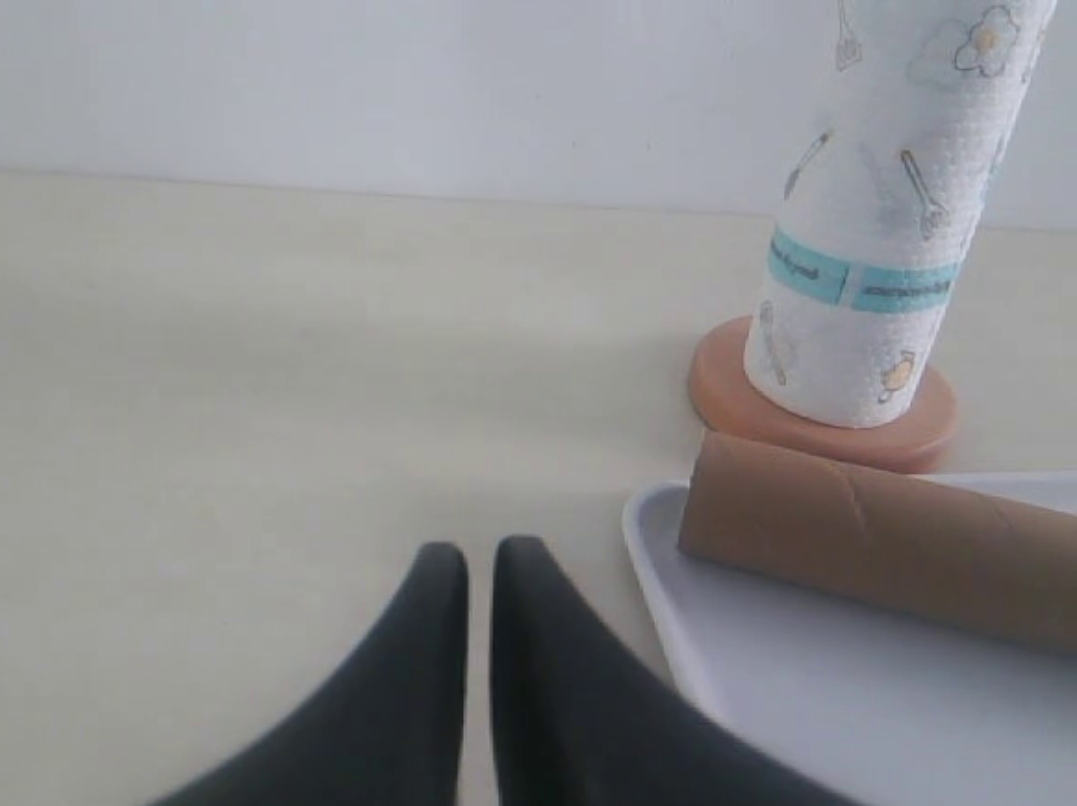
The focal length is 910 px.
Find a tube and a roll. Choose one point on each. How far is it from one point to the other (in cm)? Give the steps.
Tube: at (874, 538), depth ≈ 33.2 cm
Roll: at (883, 243), depth ≈ 36.5 cm
Offset across the image ≈ 11.4 cm
Depth offset = 36.5 − 33.2 = 3.3 cm
Total distance = √(offset across the image² + depth offset²) = √(11.4² + 3.3²) = 11.9 cm
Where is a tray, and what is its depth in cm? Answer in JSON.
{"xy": [781, 688], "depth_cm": 32.5}
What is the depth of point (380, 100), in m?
0.636
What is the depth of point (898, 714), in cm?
31.9
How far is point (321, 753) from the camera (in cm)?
6.8
